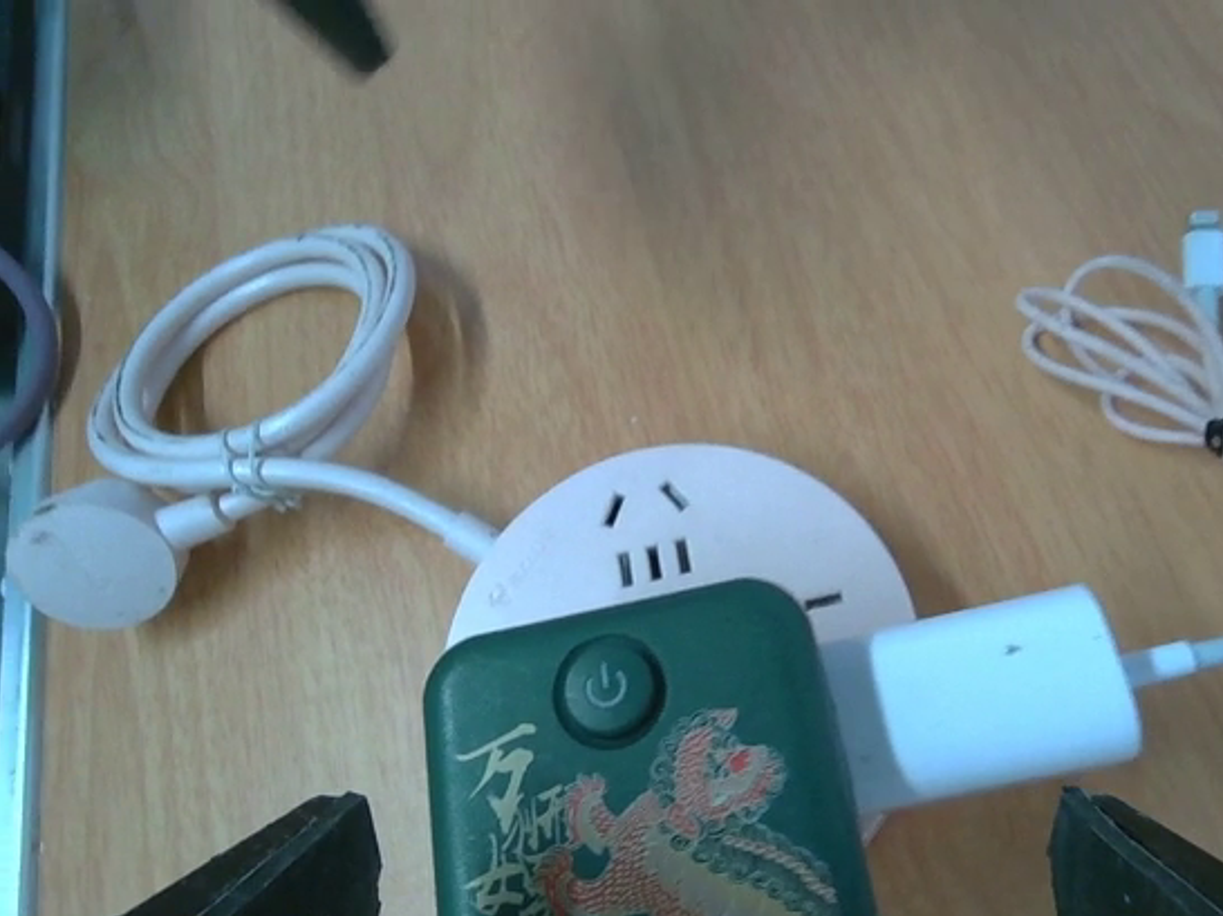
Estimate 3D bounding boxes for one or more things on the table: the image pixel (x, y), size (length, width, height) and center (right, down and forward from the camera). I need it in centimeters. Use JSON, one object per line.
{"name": "white coiled power cord", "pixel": [110, 552], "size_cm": [11.5, 11.5, 3.4], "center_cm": [-9.1, -1.6, 25.1]}

